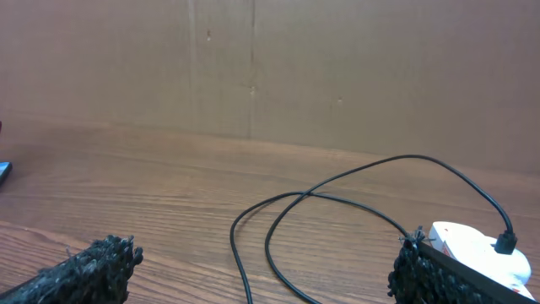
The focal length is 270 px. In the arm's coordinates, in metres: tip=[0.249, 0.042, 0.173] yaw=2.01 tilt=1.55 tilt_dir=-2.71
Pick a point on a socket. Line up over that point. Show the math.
Socket: pixel (477, 249)
Going straight down, the gripper lands: below the picture
Gap right in the picture ~ 0.222 m
Gap up in the picture ~ 0.138 m
Picture right, in the arm's axes = (cos(yaw), sin(yaw)) = (cos(2.01), sin(2.01)) = (-0.425, 0.905)
Picture up, in the arm's axes = (-sin(yaw), cos(yaw)) = (-0.905, -0.425)
Move = gap right * picture right + gap up * picture up = 0.222 * (-0.425, 0.905) + 0.138 * (-0.905, -0.425) = (-0.219, 0.142) m
New position = tip + move = (0.249, 0.042) + (-0.219, 0.142) = (0.030, 0.184) m
Length of the move = sqrt((-0.219)**2 + 0.142**2) = 0.261 m
Already lined up (within 0.02 m)? 0.261 >= 0.02, so no
